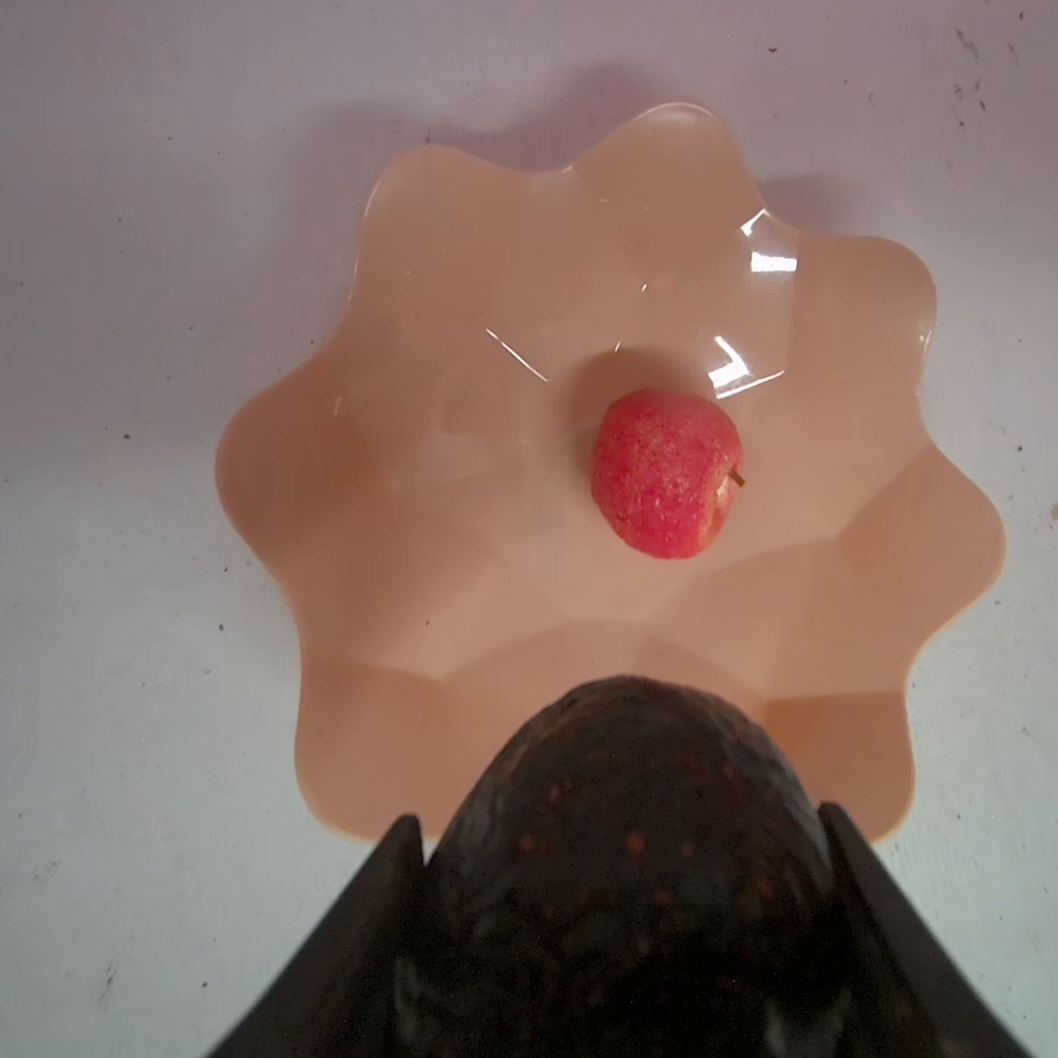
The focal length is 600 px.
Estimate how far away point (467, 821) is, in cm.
8.0
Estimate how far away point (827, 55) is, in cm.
29.6
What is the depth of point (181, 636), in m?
0.228
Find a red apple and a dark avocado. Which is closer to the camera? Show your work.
Red apple: pixel (668, 453), depth: about 21.4 cm
Dark avocado: pixel (626, 920), depth: about 6.6 cm
Comparison: 6.6 < 21.4
Closer: dark avocado
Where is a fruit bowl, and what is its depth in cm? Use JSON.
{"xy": [548, 291], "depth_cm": 23.3}
